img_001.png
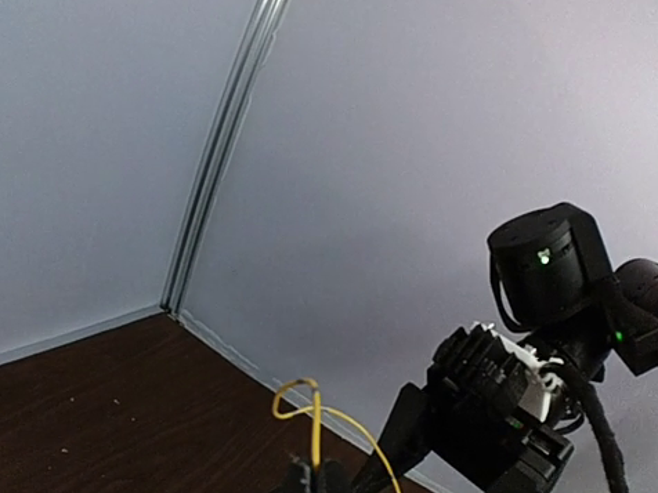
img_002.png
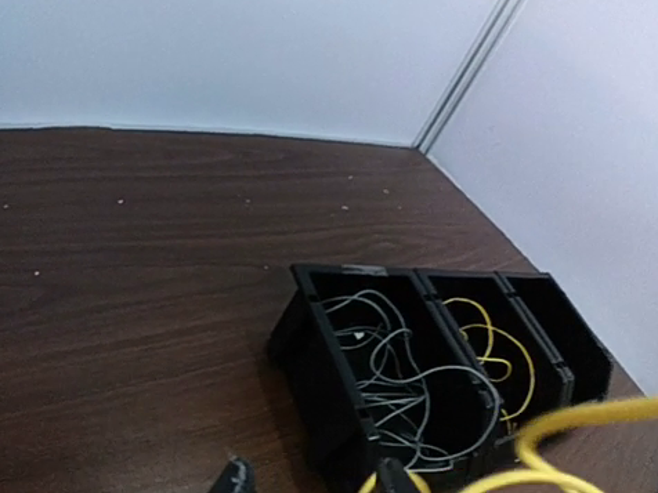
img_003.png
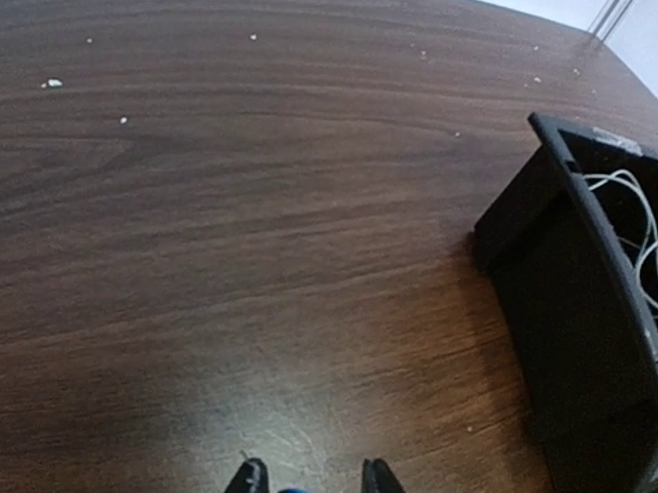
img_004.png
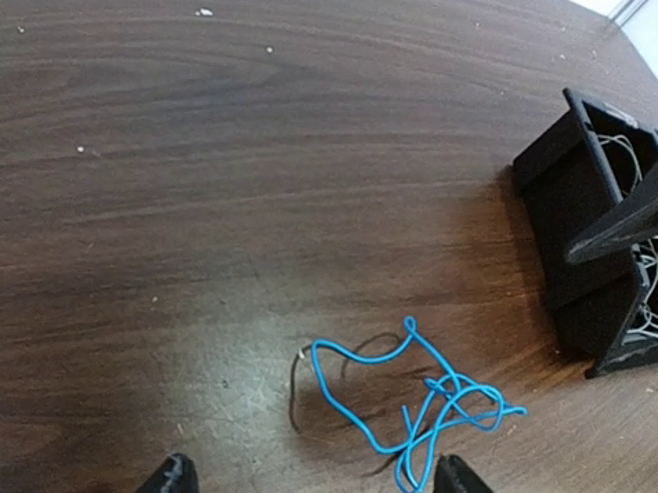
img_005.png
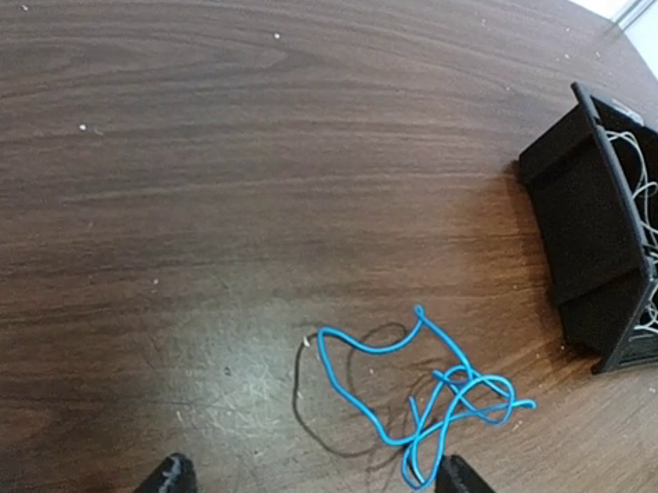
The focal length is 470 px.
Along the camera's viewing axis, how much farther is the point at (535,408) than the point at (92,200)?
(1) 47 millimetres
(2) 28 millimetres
1
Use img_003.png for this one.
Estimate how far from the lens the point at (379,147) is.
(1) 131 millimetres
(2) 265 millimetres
2
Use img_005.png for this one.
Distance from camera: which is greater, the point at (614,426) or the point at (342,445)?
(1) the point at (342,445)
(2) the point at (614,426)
2
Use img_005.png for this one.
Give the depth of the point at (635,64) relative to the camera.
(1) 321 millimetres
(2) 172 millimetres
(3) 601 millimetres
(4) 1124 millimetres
3
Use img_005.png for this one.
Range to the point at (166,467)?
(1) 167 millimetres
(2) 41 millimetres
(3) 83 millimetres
3
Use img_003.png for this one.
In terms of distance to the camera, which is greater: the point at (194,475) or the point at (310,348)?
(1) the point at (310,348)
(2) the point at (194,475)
1
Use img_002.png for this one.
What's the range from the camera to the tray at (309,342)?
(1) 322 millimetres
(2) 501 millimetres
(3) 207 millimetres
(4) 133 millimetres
1
